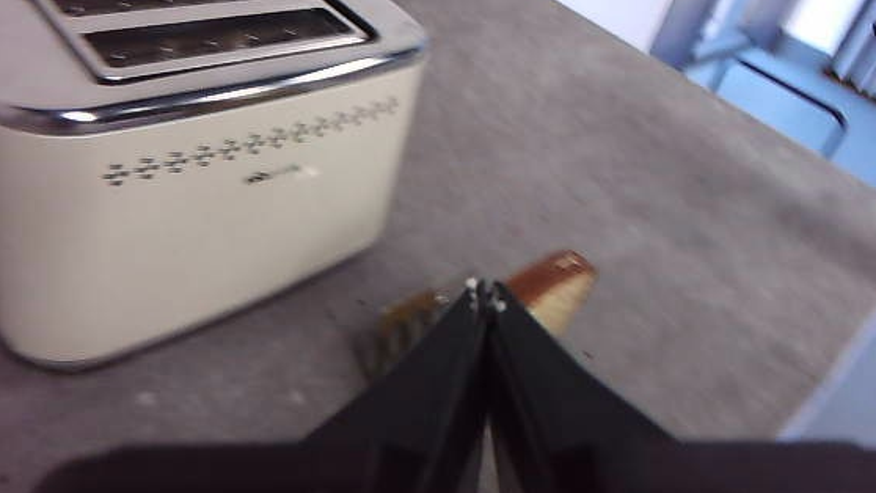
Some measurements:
**The rack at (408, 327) is the target. How far do I shift sideways and vertically to align?**
Left 49 mm, down 183 mm

**How far forward along the tool axis does the rack sit relative to the gripper's fingertips?**
270 mm

**how far is the toaster in front of gripper along the direction its pointing**
206 mm

**To center the gripper on the toaster, go left or right?**
Left

